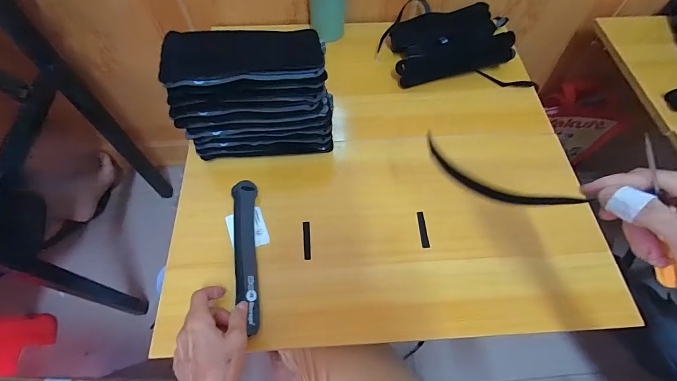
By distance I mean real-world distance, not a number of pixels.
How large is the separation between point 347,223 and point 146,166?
27.34 inches

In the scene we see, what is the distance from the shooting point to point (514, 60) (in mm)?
620

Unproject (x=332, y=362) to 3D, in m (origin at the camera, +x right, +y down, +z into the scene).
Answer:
(-0.007, 0.212, 0.415)

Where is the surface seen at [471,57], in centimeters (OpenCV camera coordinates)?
(24.8, -24.7, 62.4)

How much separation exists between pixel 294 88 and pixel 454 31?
0.359 metres

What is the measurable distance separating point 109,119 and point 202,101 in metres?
0.491

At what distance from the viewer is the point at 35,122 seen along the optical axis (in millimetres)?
590

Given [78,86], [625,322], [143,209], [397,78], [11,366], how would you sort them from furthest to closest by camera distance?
[143,209], [11,366], [78,86], [397,78], [625,322]

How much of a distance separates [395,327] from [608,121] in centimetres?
90.4

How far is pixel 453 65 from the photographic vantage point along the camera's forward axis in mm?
622

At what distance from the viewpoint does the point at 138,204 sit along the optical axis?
3.520 ft

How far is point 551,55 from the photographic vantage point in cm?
80.7

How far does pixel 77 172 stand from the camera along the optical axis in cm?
93.5

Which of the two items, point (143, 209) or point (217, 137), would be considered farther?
point (143, 209)

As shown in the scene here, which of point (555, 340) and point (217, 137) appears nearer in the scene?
point (217, 137)

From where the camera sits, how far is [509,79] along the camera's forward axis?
60.5 centimetres

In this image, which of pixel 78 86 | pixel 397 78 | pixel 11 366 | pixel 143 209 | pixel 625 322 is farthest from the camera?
pixel 143 209

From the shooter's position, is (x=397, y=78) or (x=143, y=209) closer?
(x=397, y=78)

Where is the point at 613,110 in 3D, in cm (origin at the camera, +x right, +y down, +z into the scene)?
(69.2, -20.1, 84.1)

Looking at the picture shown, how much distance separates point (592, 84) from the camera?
2.774ft

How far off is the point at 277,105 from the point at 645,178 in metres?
0.385

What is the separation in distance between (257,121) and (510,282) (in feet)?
1.314

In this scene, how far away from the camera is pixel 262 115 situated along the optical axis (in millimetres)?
462
